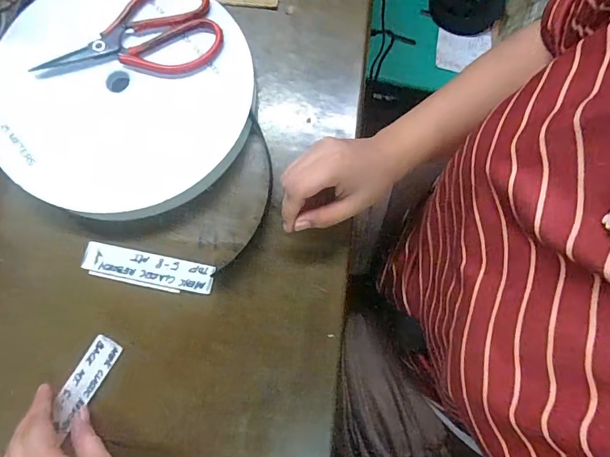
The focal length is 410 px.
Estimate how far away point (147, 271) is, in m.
0.37
